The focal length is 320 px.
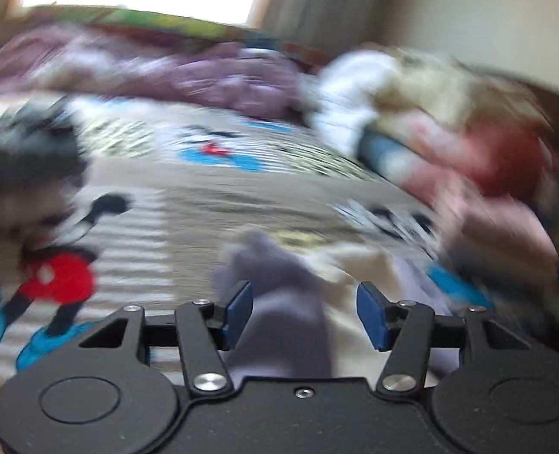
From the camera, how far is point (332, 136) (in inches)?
41.53

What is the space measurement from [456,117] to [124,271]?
2.504ft

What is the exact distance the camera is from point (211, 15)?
1424 millimetres

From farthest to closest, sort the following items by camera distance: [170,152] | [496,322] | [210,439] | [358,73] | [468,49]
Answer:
1. [468,49]
2. [358,73]
3. [170,152]
4. [496,322]
5. [210,439]

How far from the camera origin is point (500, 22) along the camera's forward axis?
1.000 metres

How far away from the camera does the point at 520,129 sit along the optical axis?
0.660 metres

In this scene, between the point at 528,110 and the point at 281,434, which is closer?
the point at 281,434

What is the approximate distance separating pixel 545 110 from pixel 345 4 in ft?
4.113

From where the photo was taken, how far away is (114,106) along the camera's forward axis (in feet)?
2.931

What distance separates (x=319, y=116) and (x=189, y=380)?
124.7 cm

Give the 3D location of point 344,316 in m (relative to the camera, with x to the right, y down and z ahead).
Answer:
(0.064, 0.089, 0.306)

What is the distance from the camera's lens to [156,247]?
1.106 ft

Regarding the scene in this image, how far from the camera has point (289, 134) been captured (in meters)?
1.102

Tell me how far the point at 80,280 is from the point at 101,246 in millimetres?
59

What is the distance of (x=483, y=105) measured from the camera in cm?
65.7

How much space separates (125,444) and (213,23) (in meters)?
1.719

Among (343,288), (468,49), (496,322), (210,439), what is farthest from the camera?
(468,49)

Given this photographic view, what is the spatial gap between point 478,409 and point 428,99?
890mm

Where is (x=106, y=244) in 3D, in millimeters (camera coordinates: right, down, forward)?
(-189, 20, 313)

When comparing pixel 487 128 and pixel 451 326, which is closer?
pixel 451 326

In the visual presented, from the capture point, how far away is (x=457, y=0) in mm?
1177

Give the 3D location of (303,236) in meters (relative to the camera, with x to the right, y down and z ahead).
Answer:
(0.033, 0.013, 0.452)
